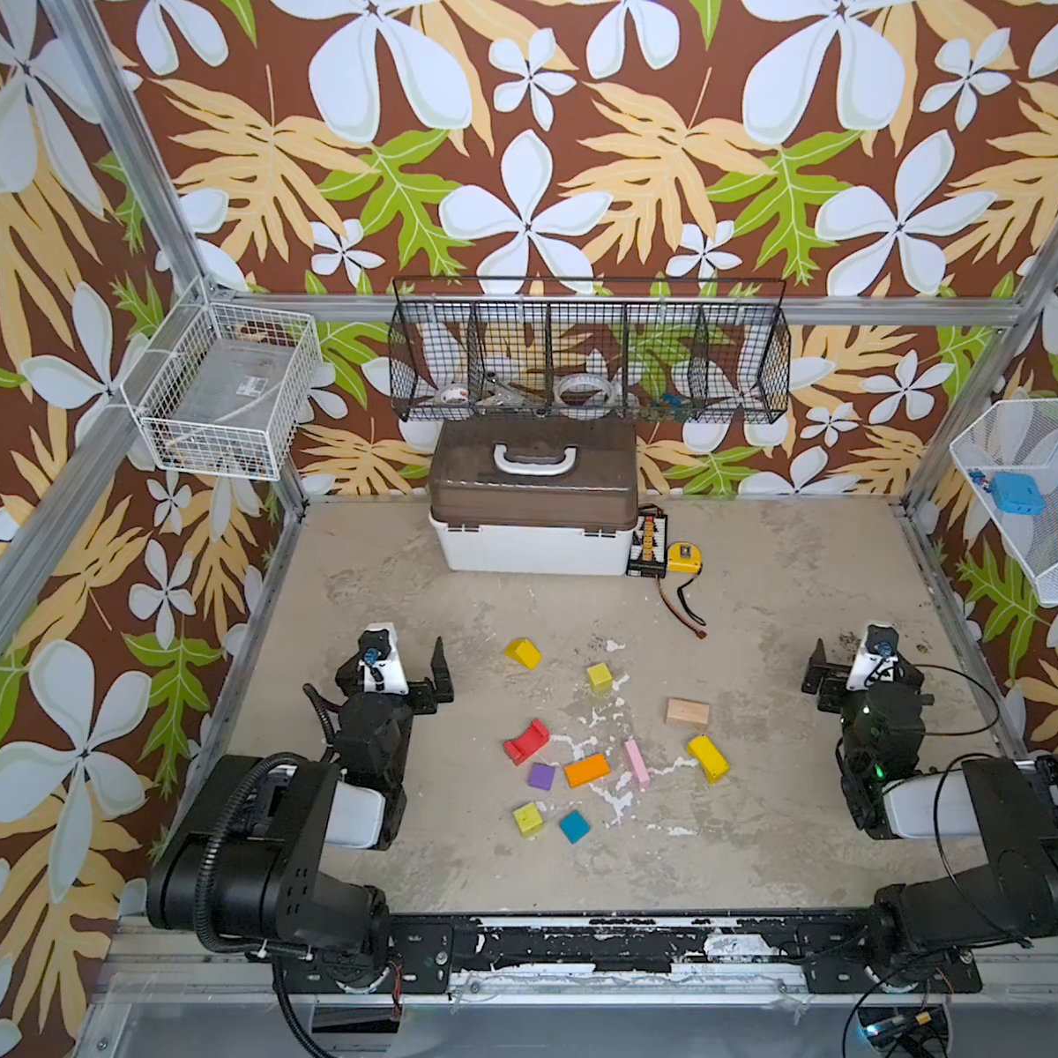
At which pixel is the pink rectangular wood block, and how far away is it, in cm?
(639, 774), 87.6 cm
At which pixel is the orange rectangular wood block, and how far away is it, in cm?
(590, 769), 89.8 cm
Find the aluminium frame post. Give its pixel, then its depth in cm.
(1050, 282), 90.5 cm
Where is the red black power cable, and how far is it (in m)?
(694, 618), 1.056 m
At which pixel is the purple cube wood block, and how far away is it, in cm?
(542, 776), 89.8 cm
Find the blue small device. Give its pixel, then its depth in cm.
(1021, 493), 87.5 cm
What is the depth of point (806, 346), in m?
1.021
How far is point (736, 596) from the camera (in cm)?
108.8
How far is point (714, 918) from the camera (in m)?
0.790
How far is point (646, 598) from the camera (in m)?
1.091
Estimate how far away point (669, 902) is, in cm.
80.0
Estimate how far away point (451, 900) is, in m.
0.800
